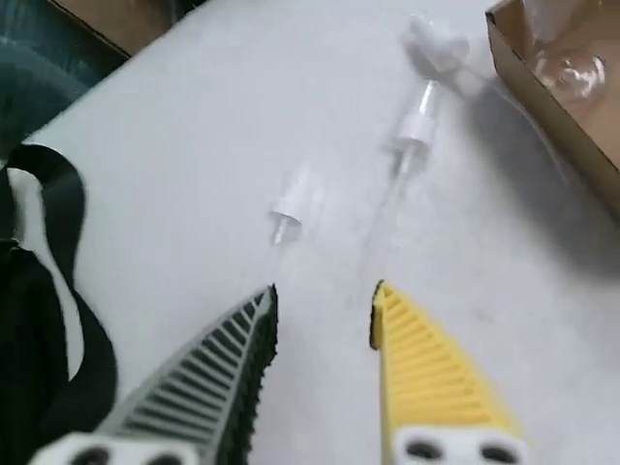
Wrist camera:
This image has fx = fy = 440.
Operator: Using depth, how far is the surface at <398, 74> from the surface at <325, 148>? A rough figure will do. Use a full sentence.
Robot: The surface at <398, 74> and the surface at <325, 148> are 3 in apart.
Operator: How far does the surface at <448, 145> lie from the point of view of this shot? A rough figure will do. Use a full sentence.
Robot: The distance between the camera and the surface at <448, 145> comes out to 11 in.
Operator: how far between the surface at <335, 97> and the surface at <418, 233>
A rough figure will do. Use a full sentence.
Robot: The straight-line distance between the surface at <335, 97> and the surface at <418, 233> is 5 in.
Operator: am i right that the surface at <155, 269> is further from camera than the surface at <418, 233>
(Y/N)
Robot: Y
Operator: From the camera's point of view, is the surface at <238, 267> more than 30 in away? (Y/N)
Robot: N
Operator: How far back from the lens is the surface at <398, 74>? A rough figure will do. Use a full sentence.
Robot: From the lens, the surface at <398, 74> is about 12 in away.
Operator: Between the surface at <155, 269> and the surface at <238, 267>, how far is it? A rough figure will do. Use a full sentence.
Robot: The vector from the surface at <238, 267> to the surface at <155, 269> has a length of 4 in.
Operator: How far from the camera would you say the surface at <335, 97> is? A rough figure will do. Use a full sentence.
Robot: The range from the camera to the surface at <335, 97> is 13 in.
